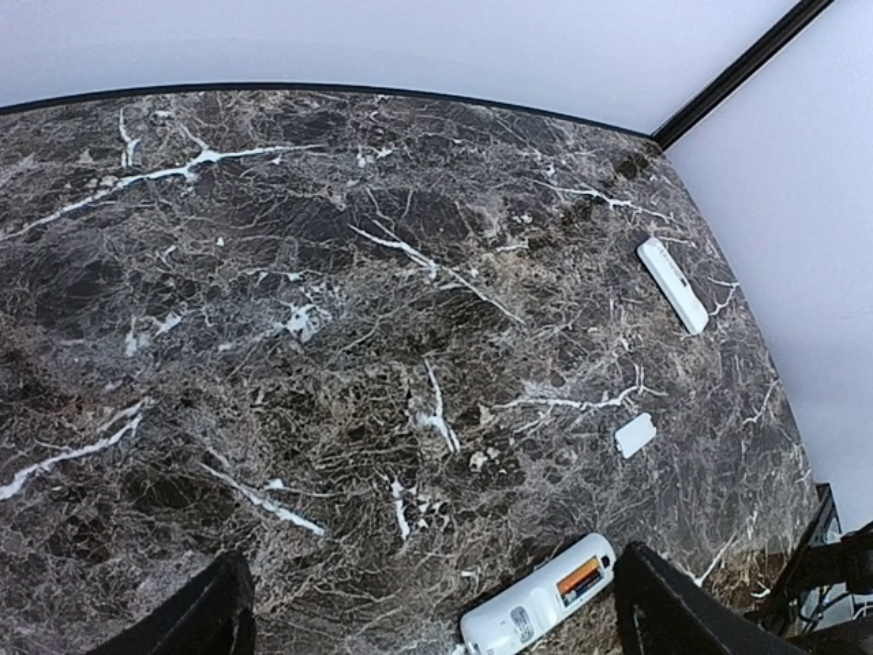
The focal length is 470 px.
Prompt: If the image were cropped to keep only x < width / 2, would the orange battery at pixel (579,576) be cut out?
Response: yes

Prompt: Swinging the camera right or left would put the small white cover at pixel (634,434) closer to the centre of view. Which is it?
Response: right

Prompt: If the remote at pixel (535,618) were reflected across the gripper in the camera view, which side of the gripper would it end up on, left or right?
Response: left

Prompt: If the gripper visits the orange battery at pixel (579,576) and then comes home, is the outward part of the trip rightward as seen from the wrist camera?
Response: yes

